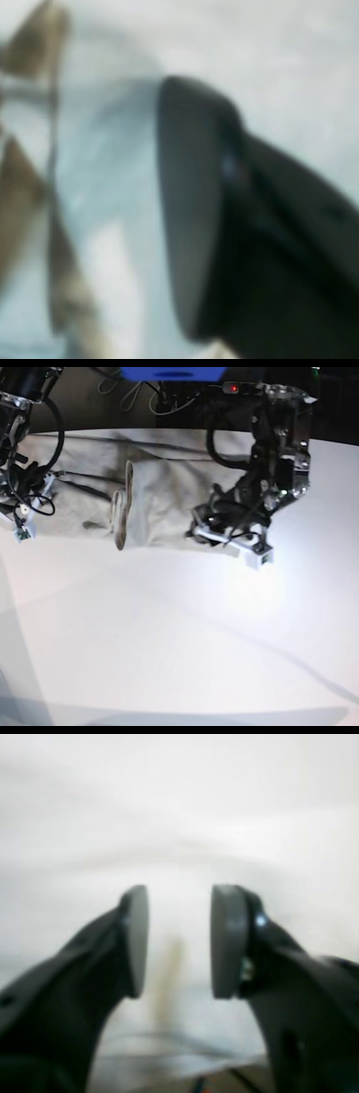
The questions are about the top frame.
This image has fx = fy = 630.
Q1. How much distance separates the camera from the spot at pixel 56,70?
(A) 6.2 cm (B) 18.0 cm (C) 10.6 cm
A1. C

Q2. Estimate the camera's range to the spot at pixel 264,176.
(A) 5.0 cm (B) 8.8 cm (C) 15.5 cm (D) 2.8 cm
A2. B

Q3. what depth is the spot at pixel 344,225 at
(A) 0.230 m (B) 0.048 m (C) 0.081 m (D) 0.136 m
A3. C

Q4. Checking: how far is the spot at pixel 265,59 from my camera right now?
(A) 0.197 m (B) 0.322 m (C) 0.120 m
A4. C

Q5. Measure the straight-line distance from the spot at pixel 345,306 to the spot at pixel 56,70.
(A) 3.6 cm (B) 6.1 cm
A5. B

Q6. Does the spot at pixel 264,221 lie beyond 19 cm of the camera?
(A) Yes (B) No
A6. B

